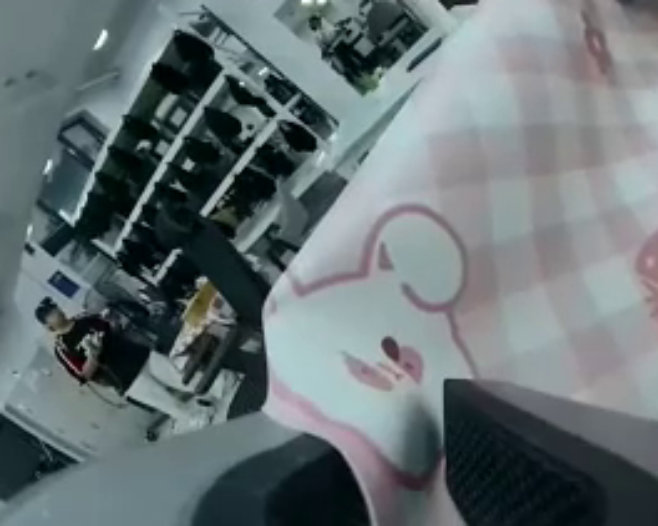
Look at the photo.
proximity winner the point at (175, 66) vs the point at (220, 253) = the point at (220, 253)
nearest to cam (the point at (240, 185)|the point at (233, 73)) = the point at (233, 73)
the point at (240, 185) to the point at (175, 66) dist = 89 centimeters
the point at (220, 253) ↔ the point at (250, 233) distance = 134 centimeters
